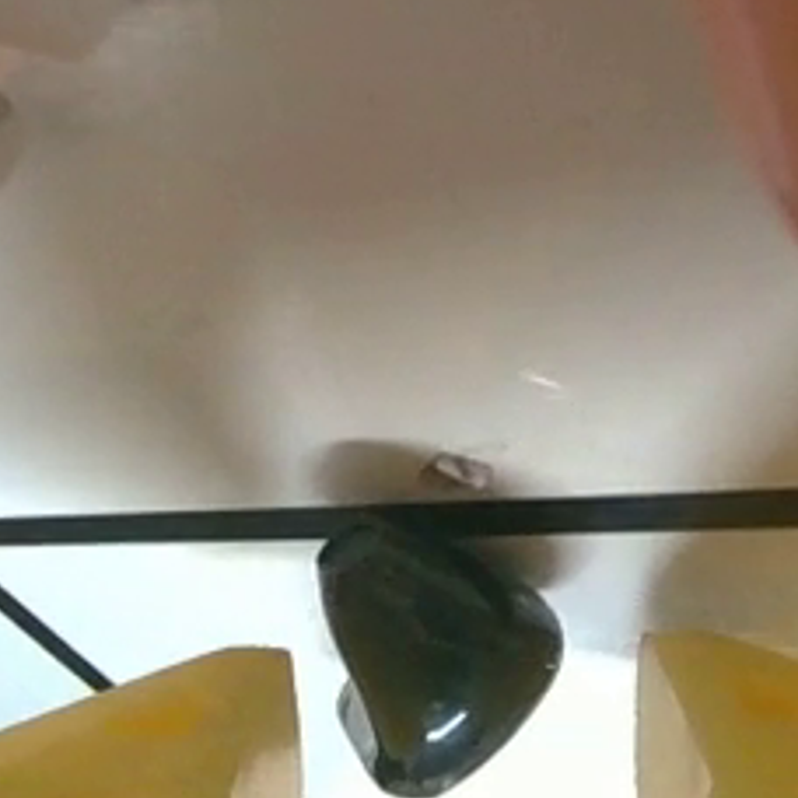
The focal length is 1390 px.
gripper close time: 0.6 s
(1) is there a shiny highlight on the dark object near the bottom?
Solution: Yes, a bright white one.
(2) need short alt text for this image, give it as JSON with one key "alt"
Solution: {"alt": "Glossy dark object between two yellowish gripper fingers, with a dark line crossing a pale surface behind it"}
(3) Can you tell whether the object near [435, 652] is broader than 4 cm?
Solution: No.
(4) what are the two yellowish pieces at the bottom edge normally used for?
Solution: They're gripper fingers, used for grasping and holding objects.
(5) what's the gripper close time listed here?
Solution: The gripper close time is 0.6 s.
